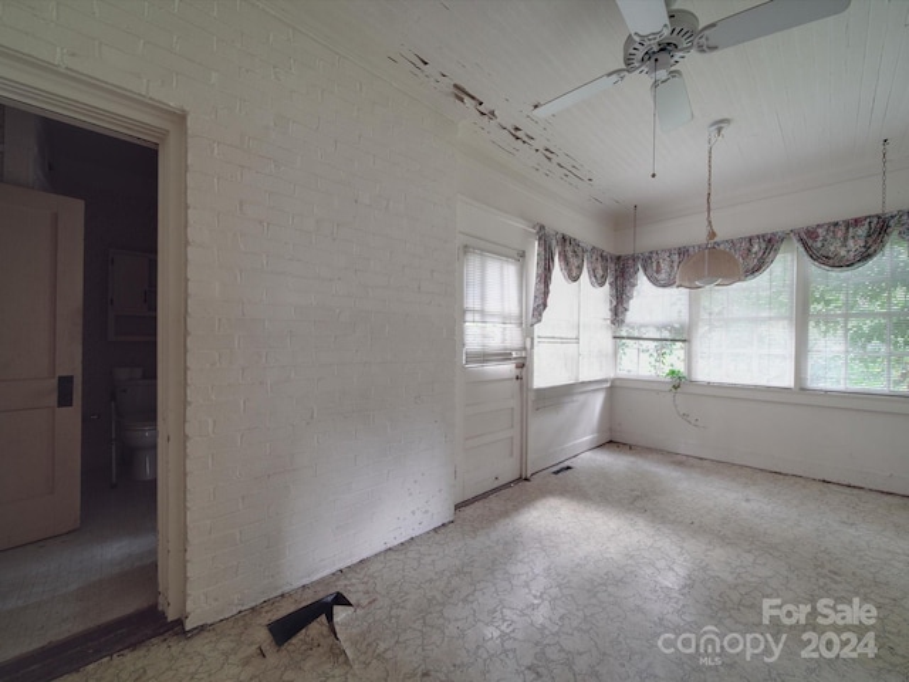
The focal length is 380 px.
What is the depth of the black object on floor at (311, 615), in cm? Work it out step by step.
Edge pixels: (273, 643), (353, 606)
True span ≈ 40.8 cm
Span in pixels = sqrt((353 - 273)^2 + (643 - 606)^2) = 88 px
Distance from the camera = focal length * true span / span in pixels = 380 * 40.8 / 88 = 176.2 cm
